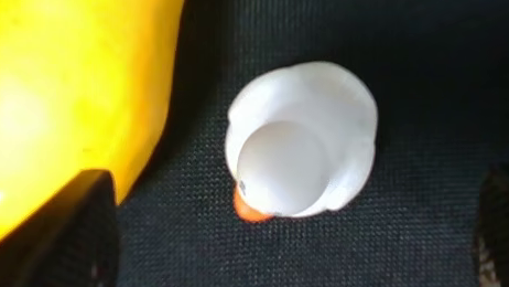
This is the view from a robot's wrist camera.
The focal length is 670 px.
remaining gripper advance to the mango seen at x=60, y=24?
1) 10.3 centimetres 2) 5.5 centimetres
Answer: 2
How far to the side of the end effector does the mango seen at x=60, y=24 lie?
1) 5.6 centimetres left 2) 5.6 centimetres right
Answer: 1
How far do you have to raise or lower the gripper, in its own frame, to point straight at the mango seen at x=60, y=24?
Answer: 1.6 centimetres up.
